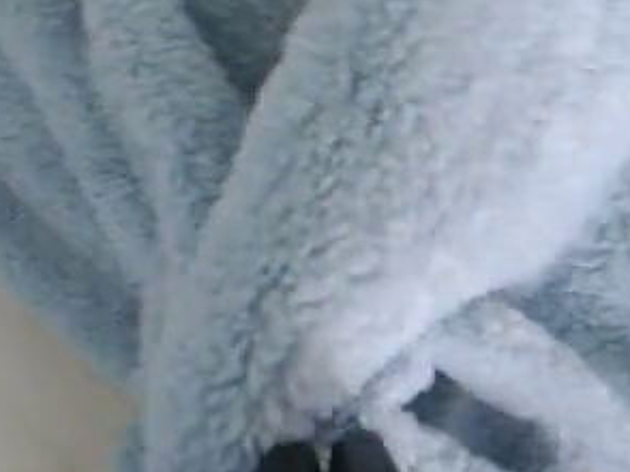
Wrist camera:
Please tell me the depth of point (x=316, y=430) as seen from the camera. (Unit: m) 0.121
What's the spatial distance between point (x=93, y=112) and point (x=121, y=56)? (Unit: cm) 2.3
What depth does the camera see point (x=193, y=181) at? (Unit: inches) 7.5
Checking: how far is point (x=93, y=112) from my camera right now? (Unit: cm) 21.2
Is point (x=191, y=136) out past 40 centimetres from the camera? no
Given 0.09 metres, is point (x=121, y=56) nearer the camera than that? no
